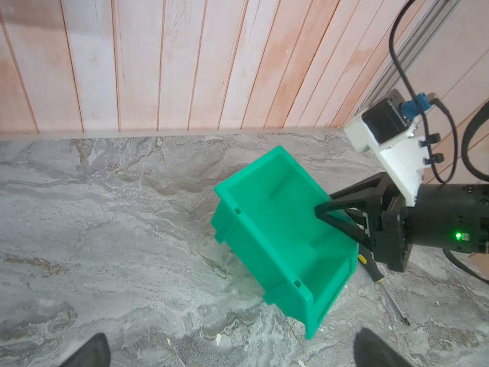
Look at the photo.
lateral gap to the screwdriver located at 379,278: 0.265 m to the right
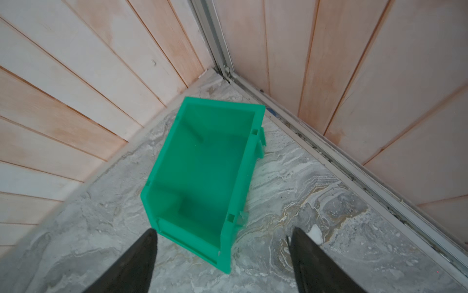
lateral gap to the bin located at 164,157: 0.076 m to the left
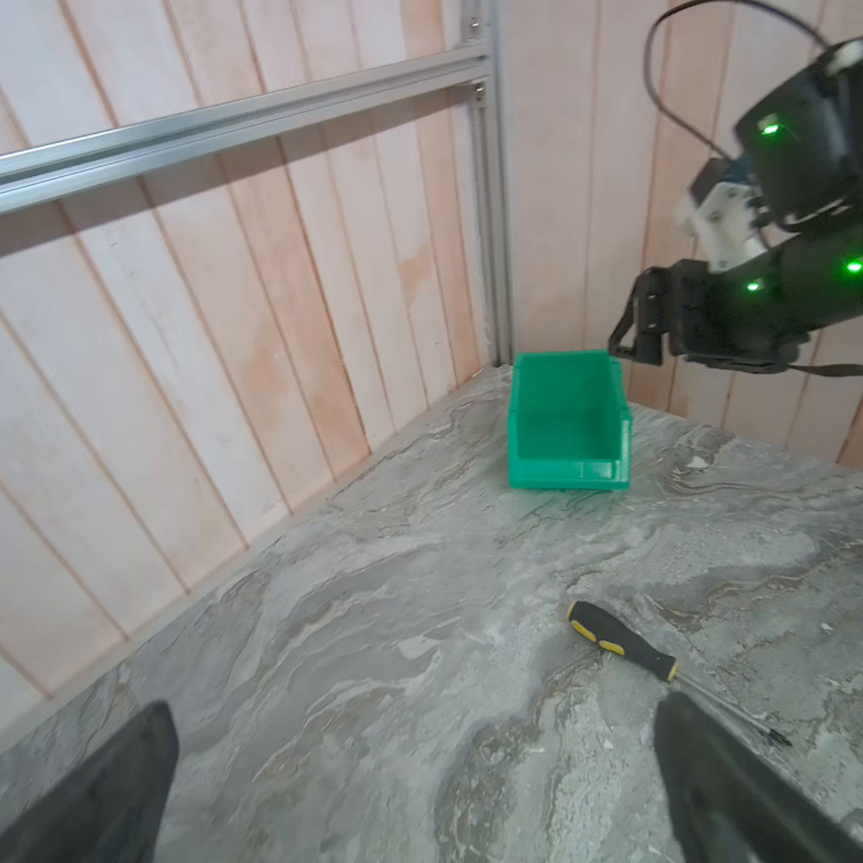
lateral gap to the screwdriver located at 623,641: 0.164 m to the right
